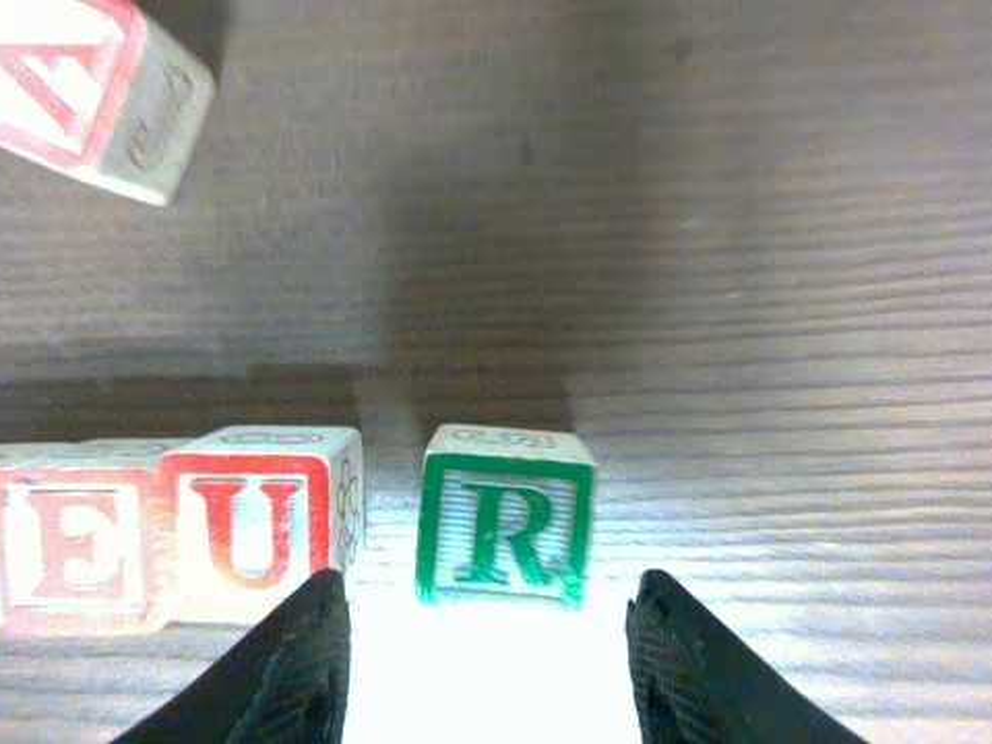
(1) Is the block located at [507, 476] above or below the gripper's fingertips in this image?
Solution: above
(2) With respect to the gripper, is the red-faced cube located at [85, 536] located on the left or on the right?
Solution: left
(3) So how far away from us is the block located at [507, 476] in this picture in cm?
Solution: 11.6 centimeters
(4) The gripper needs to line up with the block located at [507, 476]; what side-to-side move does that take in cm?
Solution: right 0.5 centimeters
